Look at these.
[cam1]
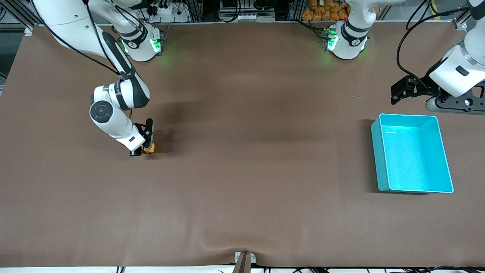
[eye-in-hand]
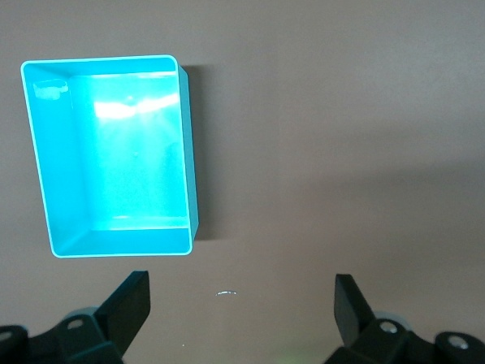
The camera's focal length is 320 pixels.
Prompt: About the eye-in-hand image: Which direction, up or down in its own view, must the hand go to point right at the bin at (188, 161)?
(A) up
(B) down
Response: (A) up

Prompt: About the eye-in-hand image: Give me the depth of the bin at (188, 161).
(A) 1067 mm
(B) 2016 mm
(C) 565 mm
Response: (C) 565 mm

